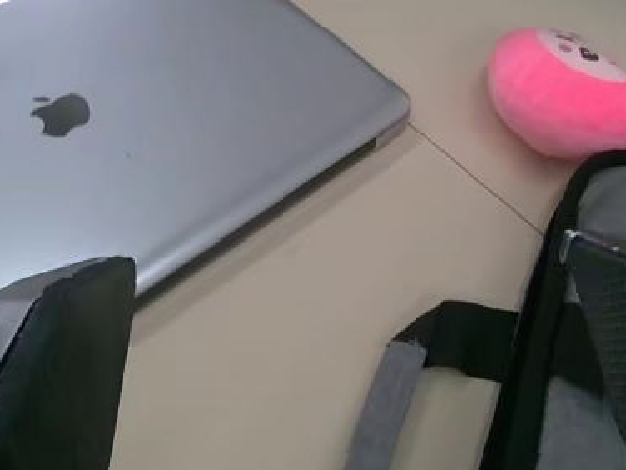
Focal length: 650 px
real distance the surface at column 257, row 150 to the surface at column 625, row 339 (cm): 27.0
the surface at column 528, row 184 depth (from camera) (cm): 37.5
the surface at column 167, row 74 z distance from camera (cm): 37.3
farther of the surface at column 625, row 339 and the surface at column 543, row 397: surface at column 543, row 397
the surface at column 257, row 150 distance from viewpoint (cm): 34.4
the surface at column 167, row 74 to the surface at column 543, row 397 dist (cm): 25.9
Euclidean distance the surface at column 546, row 219 to the surface at column 528, row 184 (cm): 2.3
the surface at column 546, row 219 depth estimate (cm): 36.5
